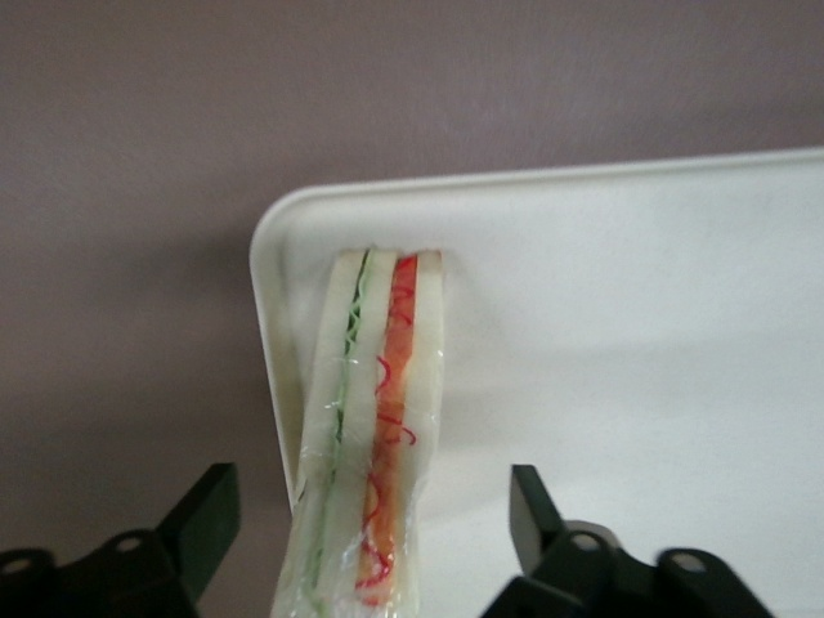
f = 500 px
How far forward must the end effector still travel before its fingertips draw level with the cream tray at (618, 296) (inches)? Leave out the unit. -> 3.2
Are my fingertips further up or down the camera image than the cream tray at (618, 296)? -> down
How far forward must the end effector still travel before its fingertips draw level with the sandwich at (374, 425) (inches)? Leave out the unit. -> 0.7
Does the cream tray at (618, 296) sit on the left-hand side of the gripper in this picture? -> no
